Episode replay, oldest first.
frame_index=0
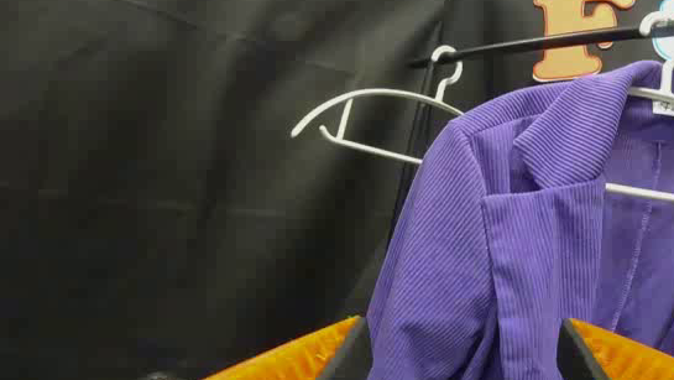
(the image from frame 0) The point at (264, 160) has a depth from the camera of 81.3 centimetres.
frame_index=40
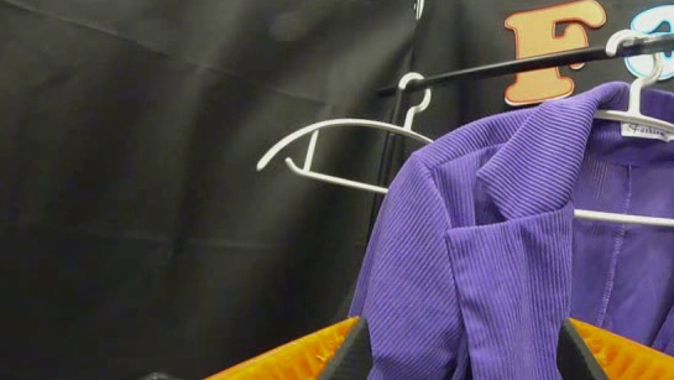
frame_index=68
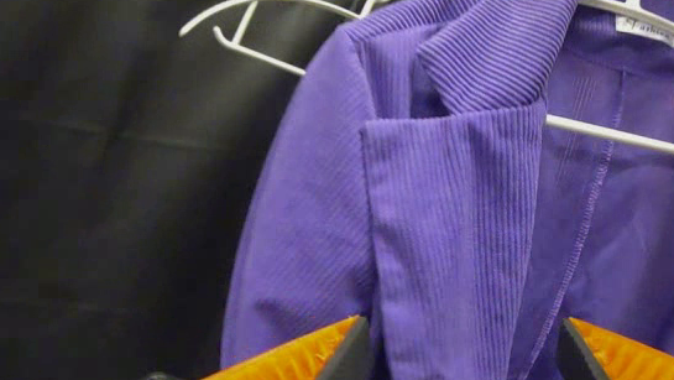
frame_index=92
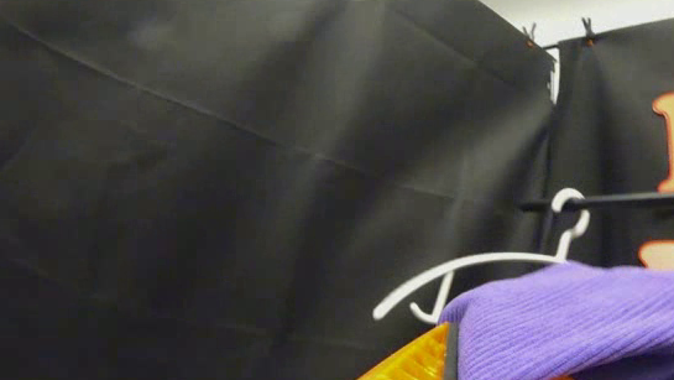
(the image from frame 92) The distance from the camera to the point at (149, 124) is 57.8 centimetres.
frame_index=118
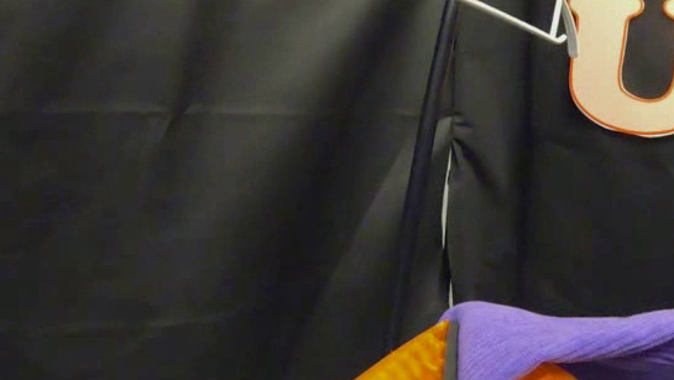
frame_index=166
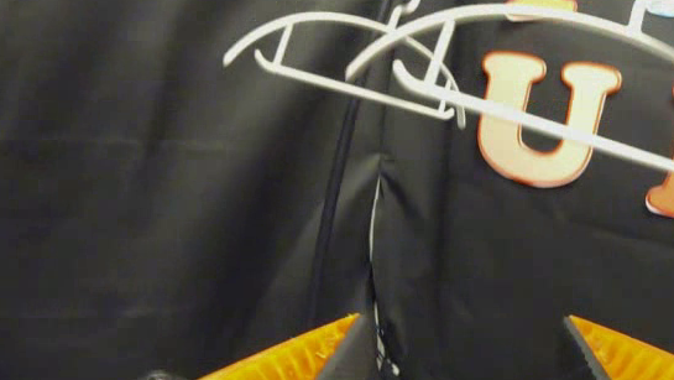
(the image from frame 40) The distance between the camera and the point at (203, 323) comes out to 73.8 centimetres.
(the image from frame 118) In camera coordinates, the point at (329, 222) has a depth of 74.5 centimetres.
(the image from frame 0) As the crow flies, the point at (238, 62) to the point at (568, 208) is 70.1 centimetres.
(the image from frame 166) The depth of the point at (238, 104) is 78.9 centimetres.
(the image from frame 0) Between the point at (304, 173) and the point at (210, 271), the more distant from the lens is the point at (304, 173).
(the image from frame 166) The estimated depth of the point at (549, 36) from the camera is 70.9 centimetres.
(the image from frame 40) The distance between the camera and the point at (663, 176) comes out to 24.5 centimetres.
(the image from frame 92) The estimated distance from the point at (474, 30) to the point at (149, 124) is 81.1 centimetres.
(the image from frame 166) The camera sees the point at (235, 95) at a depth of 78.2 centimetres.
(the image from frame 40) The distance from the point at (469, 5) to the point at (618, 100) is 94.0 centimetres.
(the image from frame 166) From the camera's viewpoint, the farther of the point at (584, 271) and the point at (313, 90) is the point at (313, 90).
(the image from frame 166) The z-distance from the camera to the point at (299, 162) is 92.8 centimetres.
